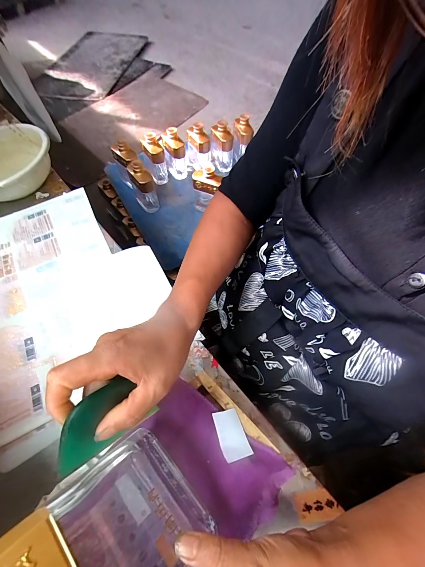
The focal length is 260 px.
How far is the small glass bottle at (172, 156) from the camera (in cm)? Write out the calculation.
Endpoints: (169, 127), (181, 180)
Real size ≈ 20.8 cm
Apparent size = √((181 - 169)² + (180 - 127)²) = 54 px
Depth = focal length · real size / apparent size = 260 · 20.8 / 54 = 100.1 cm
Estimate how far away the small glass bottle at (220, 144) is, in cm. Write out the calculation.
Endpoints: (221, 120), (223, 175)
Real size ≈ 21.4 cm
Apparent size = √((223 - 221)² + (175 - 120)²) = 55 px
Depth = focal length · real size / apparent size = 260 · 21.4 / 55 = 101.2 cm
